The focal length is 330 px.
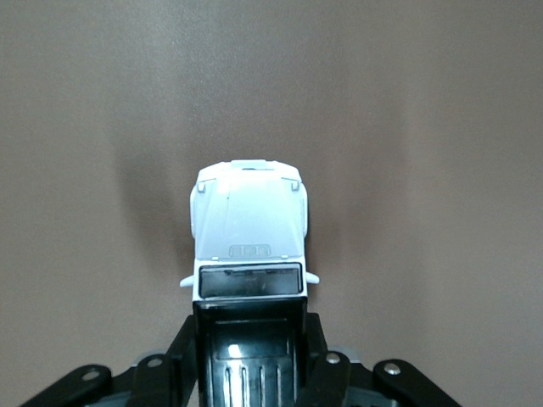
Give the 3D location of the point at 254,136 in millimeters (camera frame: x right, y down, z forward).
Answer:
(-9, -35, 163)

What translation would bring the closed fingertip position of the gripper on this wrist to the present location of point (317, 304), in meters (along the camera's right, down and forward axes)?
(0.034, -0.009, 0.013)

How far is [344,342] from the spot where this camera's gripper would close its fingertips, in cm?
5.4

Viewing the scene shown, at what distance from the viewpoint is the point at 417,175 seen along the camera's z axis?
17.3 centimetres

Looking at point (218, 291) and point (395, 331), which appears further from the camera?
point (395, 331)

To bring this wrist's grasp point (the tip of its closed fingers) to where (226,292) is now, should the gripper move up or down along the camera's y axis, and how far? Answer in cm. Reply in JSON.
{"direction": "up", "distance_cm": 2.9}

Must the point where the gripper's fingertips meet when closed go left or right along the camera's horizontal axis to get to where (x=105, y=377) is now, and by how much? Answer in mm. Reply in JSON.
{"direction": "left", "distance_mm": 45}

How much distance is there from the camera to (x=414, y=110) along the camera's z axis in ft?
0.55

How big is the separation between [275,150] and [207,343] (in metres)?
0.09

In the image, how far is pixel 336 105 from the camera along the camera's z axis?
0.16 metres

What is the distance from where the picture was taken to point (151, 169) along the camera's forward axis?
0.16 m

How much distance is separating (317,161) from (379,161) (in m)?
0.03

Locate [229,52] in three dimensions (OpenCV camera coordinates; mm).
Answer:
(-21, -74, 157)

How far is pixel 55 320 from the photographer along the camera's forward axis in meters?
0.17

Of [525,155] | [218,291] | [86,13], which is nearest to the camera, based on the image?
[218,291]

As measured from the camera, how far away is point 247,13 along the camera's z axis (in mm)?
155

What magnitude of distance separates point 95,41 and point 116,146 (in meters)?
0.05

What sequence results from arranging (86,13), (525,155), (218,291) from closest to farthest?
(218,291) < (86,13) < (525,155)

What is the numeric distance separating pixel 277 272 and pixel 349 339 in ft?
0.26

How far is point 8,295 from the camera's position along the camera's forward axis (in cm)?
16.3

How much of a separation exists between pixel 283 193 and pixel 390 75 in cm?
8.5

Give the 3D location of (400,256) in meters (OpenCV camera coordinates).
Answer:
(0.068, 0.027, 0.178)

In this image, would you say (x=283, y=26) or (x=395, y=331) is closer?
(x=283, y=26)

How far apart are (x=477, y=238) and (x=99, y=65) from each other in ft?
0.70

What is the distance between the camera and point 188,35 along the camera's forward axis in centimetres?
15.4

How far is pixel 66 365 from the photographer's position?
0.17 meters

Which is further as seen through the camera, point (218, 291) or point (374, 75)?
point (374, 75)
